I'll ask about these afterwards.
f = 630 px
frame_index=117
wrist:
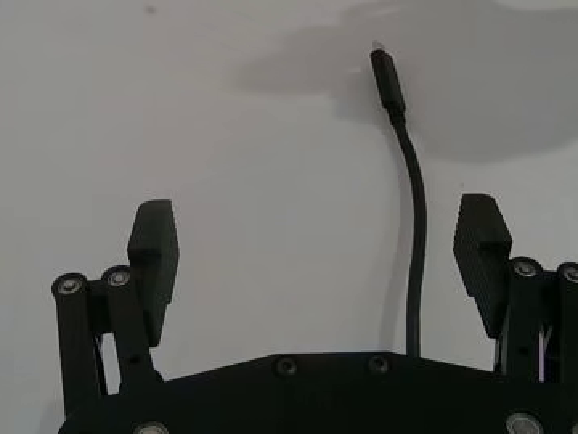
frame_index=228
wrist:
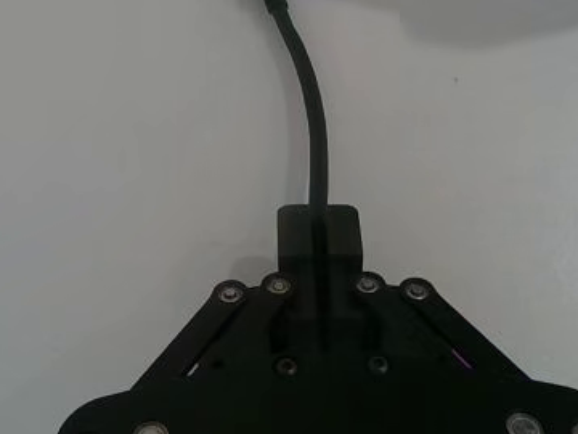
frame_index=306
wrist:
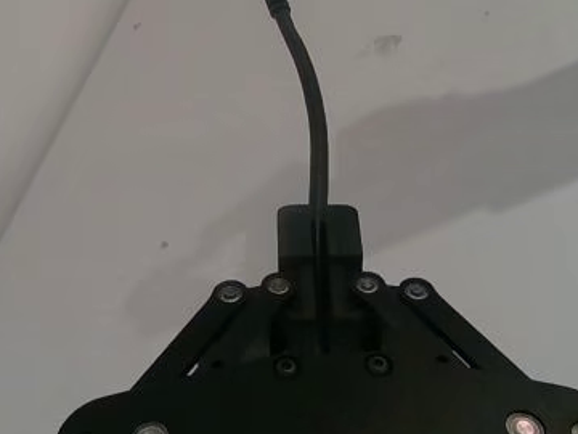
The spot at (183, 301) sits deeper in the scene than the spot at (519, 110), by 2.1 inches.
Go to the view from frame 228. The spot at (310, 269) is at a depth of 6.2 inches.
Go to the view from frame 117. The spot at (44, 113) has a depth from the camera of 13.1 inches.
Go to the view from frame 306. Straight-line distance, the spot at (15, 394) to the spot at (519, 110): 13.5 inches.
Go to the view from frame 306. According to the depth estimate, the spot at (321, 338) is 5.9 inches from the camera.
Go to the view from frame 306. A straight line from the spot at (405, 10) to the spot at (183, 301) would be 9.1 inches long.
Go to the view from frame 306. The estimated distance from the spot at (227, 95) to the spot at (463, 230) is 9.1 inches.
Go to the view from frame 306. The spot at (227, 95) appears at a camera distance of 18.2 inches.
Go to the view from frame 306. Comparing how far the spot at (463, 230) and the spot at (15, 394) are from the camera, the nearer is the spot at (463, 230).
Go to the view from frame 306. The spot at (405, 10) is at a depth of 15.9 inches.
